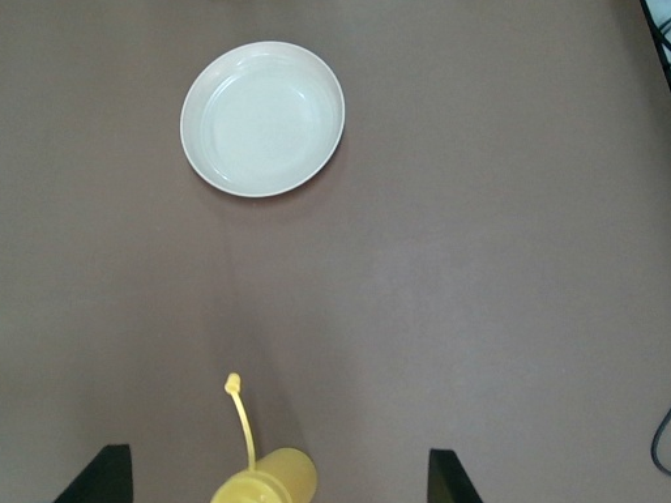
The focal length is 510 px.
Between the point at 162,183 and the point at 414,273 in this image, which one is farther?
the point at 162,183

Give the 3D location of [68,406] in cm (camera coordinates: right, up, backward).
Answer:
(-31.0, -18.0, -56.5)

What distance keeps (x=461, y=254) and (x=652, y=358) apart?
0.710ft

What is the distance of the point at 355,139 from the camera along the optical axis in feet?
1.988

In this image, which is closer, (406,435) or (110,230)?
(406,435)

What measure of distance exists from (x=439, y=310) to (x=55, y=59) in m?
0.604

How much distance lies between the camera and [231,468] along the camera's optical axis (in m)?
0.529

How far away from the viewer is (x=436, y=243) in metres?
0.566

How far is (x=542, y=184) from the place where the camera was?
1.873ft

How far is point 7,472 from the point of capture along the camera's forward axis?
0.554 meters

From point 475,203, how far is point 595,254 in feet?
0.447

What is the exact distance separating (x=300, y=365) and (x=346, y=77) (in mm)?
349

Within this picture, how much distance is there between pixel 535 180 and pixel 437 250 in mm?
134

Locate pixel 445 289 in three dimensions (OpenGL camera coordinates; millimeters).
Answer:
(120, -42, -553)

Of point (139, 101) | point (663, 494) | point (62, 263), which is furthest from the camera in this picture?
point (139, 101)

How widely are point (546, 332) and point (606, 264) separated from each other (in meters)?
0.098

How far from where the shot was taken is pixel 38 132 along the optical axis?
2.150 feet

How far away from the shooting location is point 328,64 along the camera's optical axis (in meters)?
0.634

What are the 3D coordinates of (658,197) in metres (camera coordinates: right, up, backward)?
(0.347, 0.057, -0.554)

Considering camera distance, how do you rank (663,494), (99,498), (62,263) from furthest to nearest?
(62,263)
(663,494)
(99,498)

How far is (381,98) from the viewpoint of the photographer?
615mm

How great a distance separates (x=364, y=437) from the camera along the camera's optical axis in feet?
1.719

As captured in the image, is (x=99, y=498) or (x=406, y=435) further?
(x=406, y=435)
